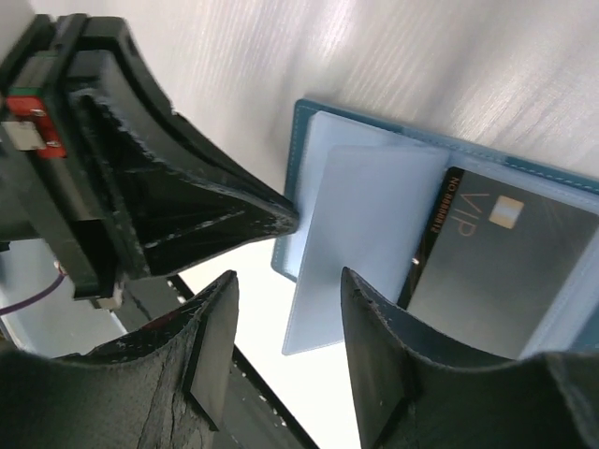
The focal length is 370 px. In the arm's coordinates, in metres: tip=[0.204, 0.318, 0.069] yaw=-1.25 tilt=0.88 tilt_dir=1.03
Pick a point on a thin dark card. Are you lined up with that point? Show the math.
Thin dark card: at (500, 250)
Spot straight below the gripper: (290, 277)
Gap right in the picture ≈ 0.068 m
Gap up in the picture ≈ 0.013 m
Picture right, in the arm's axes = (cos(yaw), sin(yaw)) = (cos(-1.25), sin(-1.25)) = (0.315, -0.949)
Picture up, in the arm's axes = (-sin(yaw), cos(yaw)) = (0.949, 0.315)
Move = gap right * picture right + gap up * picture up = 0.068 * (0.315, -0.949) + 0.013 * (0.949, 0.315) = (0.034, -0.060) m
Target = tip + move = (0.204, 0.318) + (0.034, -0.060) = (0.238, 0.258) m
Length of the move = sqrt(0.034^2 + (-0.060)^2) = 0.069 m
Lined up (within 0.02 m)? 0.069 >= 0.02, so no
